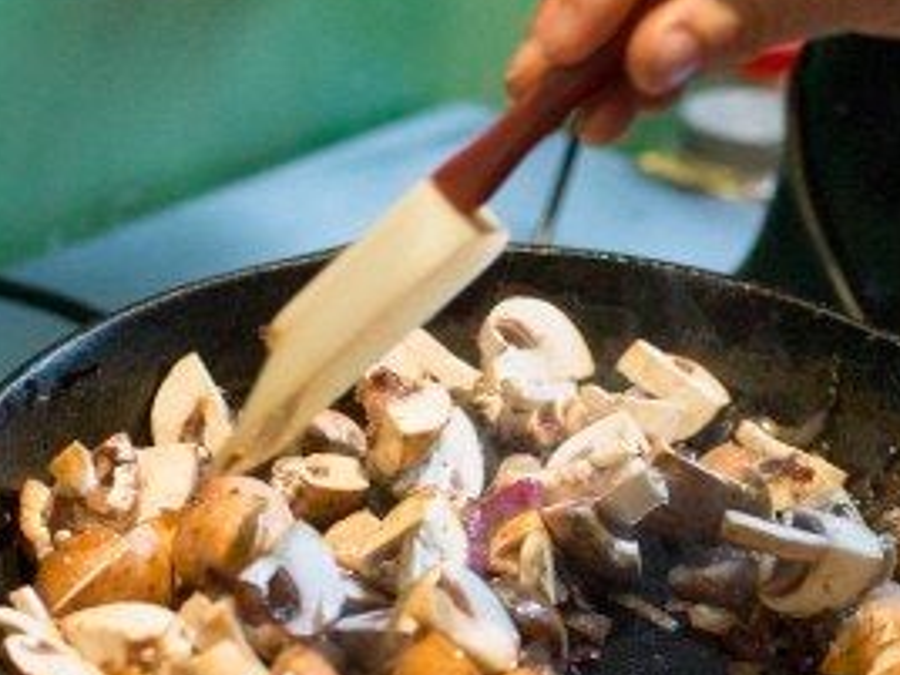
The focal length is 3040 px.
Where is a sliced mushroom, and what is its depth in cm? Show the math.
Position in the image: (821, 559)
Opposite edges: (723, 532), (881, 575)
Size in pixels = √((881 - 723)² + (575 - 532)²) = 164 px
Actual size ≈ 4.1 cm
Distance = focal length · actual size / size in pixels = 3040 · 4.1 / 164 = 76.0 cm
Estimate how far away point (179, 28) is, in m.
1.09
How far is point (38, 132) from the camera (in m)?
1.05
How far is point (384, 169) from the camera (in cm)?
117.8
